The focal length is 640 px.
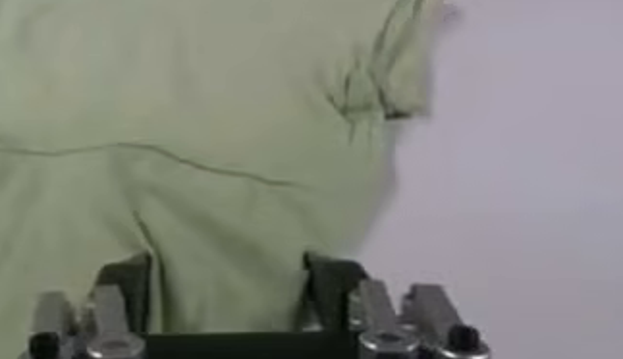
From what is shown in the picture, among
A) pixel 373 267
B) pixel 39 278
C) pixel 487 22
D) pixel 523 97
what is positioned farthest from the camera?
pixel 487 22

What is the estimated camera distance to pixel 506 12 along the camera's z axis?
53.8 cm

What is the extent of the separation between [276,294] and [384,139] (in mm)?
137

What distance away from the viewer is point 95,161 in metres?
0.303

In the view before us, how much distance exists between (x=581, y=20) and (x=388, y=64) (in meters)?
0.205

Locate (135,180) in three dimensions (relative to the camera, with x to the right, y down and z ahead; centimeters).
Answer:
(-8.3, 0.1, 29.3)

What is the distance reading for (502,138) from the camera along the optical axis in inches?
14.87

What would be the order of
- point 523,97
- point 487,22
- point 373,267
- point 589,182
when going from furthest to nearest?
point 487,22
point 523,97
point 589,182
point 373,267

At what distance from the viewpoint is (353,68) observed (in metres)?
0.416

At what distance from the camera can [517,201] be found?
0.328 m

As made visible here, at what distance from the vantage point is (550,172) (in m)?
0.353

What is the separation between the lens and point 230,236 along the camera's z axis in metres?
0.272

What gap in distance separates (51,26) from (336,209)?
10.41 inches

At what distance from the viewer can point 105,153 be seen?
1.013ft

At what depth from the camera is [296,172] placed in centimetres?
31.8

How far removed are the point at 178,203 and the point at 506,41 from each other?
1.013ft

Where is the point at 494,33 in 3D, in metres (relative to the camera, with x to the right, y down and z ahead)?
(0.135, -0.110, 0.498)

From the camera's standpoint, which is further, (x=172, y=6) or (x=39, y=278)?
(x=172, y=6)

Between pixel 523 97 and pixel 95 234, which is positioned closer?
pixel 95 234

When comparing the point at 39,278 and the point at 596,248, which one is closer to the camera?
the point at 39,278

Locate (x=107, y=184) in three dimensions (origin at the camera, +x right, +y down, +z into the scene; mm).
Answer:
(-95, 2, 288)

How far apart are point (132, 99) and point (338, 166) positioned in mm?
128

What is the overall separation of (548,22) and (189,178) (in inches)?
14.02
